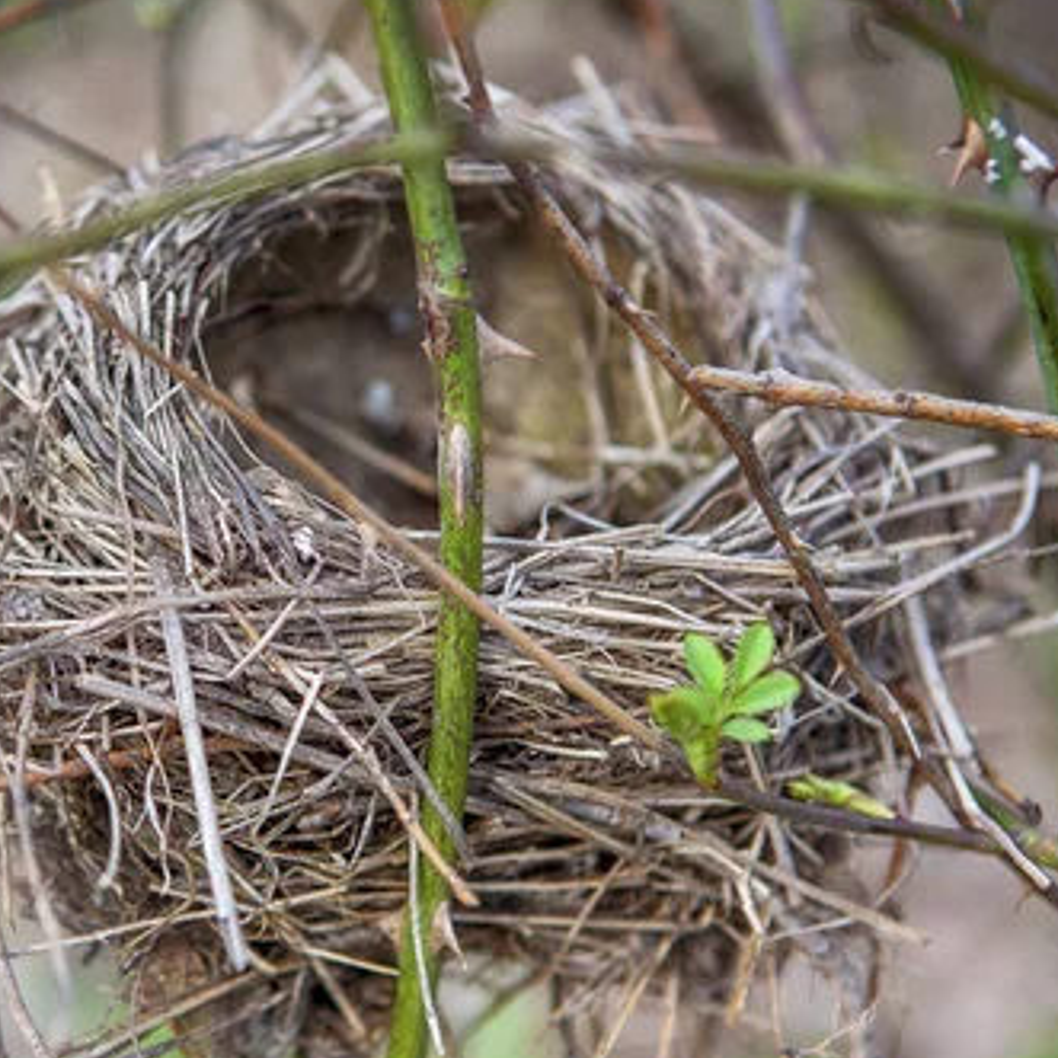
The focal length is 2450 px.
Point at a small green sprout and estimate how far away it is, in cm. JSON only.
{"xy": [723, 698], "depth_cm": 27.1}
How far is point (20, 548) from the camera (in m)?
0.310
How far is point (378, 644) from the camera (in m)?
0.294
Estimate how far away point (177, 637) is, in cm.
28.6
